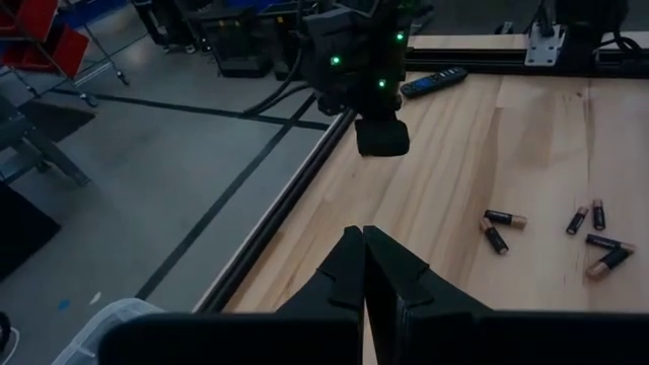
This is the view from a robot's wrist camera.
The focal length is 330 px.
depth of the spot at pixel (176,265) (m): 1.59
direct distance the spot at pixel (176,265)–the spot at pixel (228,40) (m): 2.00
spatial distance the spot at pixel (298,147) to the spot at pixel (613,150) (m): 1.69
